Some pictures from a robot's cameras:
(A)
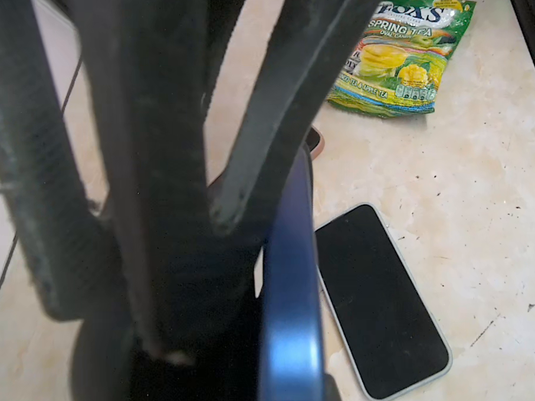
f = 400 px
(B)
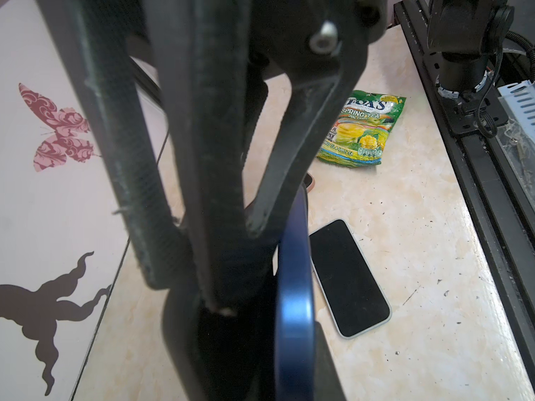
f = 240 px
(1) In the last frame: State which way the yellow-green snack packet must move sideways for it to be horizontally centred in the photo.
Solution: left
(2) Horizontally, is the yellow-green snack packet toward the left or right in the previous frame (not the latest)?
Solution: right
